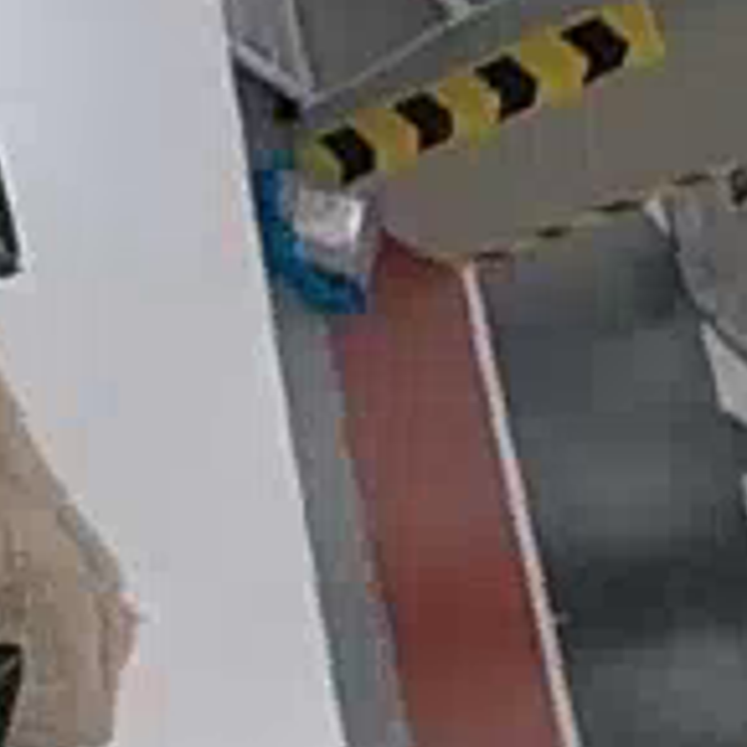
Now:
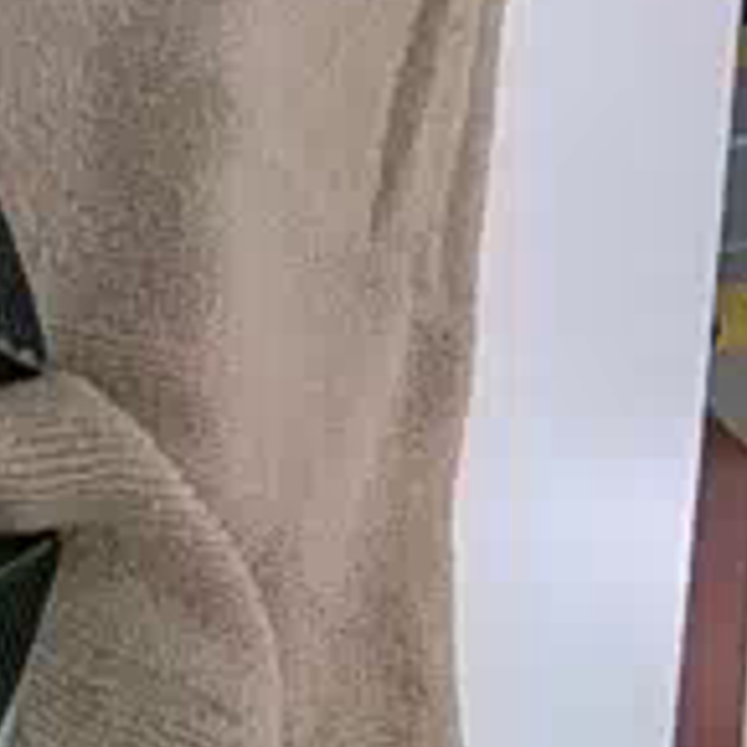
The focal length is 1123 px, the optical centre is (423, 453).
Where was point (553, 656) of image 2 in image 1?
[130, 297]
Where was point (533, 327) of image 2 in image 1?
[25, 32]
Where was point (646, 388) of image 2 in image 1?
[167, 87]
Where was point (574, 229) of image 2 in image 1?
out of view
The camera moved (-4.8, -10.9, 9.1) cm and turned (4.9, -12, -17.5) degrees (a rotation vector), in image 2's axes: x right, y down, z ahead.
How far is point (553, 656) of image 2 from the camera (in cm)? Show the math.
In image 1: (130, 297)
Lens distortion: small
Without the rotation = (130, 297) rotated by (-4.9, 12, 17.5) degrees = (413, 353)
Shift in y = 353 - 656 = -303 px
Pixels from centre = 353 - 453 = -100 px
Depth = (focal length * move down - pixels from centre * move ahead) / shift = (1123 * (-10.9) - (-100) * 9.1) / (-303) = (-12240.7 - (-910)) / (-303) = -11330.7 / (-303) = 37.4 cm
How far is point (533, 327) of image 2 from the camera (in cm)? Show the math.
In image 1: (25, 32)
Lens distortion: small
Without the rotation = (25, 32) rotated by (-4.9, 12, 17.5) degrees = (398, 93)
Shift in y = 93 - 327 = -234 px
Pixels from centre = 93 - 453 = -360 px
Depth = (focal length * move down - pixels from centre * move ahead) / shift = (1123 * (-10.9) - (-360) * 9.1) / (-234) = (-12240.7 - (-3276)) / (-234) = -8964.7 / (-234) = 38.3 cm
